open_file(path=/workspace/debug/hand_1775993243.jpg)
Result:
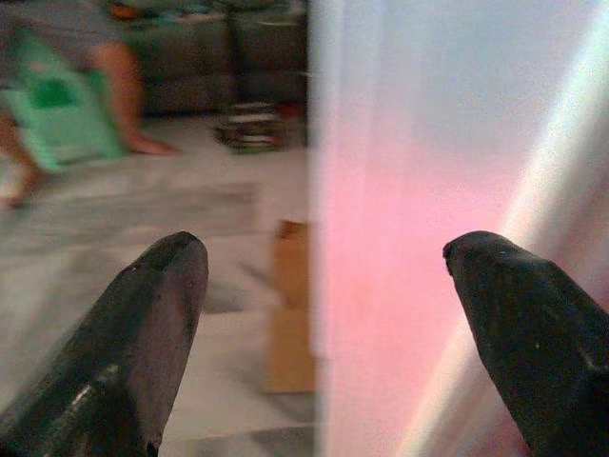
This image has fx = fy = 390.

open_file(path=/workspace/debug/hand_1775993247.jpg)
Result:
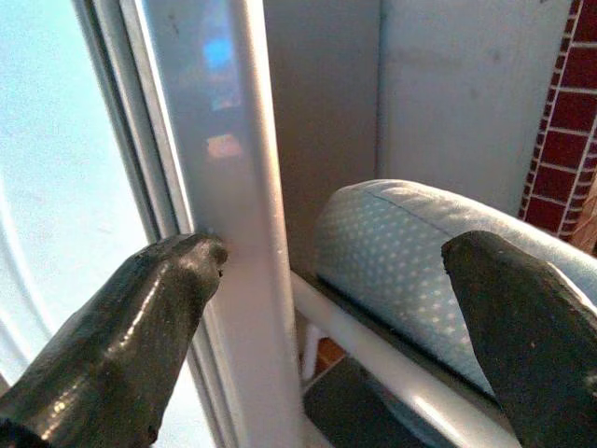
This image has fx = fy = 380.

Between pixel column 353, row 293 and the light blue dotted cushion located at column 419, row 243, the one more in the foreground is the light blue dotted cushion located at column 419, row 243.
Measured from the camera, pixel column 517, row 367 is 7 cm away.
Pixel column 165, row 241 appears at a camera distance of 8 cm.
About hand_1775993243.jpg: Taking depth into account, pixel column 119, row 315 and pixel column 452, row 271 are 8 cm apart.
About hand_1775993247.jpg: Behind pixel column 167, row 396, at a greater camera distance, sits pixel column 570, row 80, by 40 cm.
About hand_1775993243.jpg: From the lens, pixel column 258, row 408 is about 86 cm away.
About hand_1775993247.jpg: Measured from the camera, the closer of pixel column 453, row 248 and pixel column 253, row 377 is pixel column 453, row 248.
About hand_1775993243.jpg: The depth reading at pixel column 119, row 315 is 6 cm.
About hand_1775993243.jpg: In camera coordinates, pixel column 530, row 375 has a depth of 7 cm.
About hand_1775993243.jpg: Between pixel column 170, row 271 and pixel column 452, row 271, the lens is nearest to pixel column 170, row 271.
